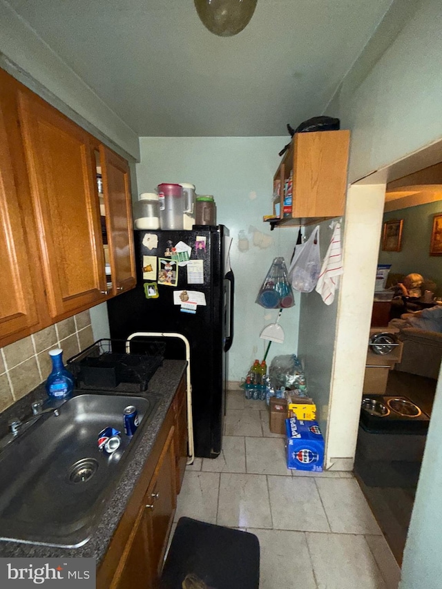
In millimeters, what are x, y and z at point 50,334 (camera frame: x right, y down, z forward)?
(-928, 217, 1303)

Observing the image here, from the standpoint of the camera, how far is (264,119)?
1.88m

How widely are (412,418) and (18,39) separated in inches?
133

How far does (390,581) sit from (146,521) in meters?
1.25

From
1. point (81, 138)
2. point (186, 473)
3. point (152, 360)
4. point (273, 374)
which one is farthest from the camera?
point (273, 374)

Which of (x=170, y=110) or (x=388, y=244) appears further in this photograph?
(x=388, y=244)

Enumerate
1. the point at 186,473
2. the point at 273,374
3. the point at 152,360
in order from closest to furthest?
the point at 152,360, the point at 186,473, the point at 273,374

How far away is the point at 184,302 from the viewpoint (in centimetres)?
157

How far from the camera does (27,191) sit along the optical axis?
2.53 feet

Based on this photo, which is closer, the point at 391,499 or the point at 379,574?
the point at 379,574

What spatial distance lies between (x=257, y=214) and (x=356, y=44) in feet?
4.11

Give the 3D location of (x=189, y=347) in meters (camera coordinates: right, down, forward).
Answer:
(-0.21, 0.35, 1.60)

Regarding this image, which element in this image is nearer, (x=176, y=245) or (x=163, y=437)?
(x=163, y=437)

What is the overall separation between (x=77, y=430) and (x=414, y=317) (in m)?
3.75

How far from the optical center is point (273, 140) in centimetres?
218

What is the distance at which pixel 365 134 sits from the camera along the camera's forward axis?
3.91ft

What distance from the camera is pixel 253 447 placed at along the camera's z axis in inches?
76.2

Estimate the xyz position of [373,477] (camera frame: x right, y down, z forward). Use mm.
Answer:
(1062, 1276, 1674)

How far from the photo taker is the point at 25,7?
0.99 metres

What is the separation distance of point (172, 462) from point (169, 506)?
21cm

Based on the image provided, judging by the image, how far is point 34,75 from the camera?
1115 mm

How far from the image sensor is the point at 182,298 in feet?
5.14

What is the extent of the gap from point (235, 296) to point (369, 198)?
1421mm
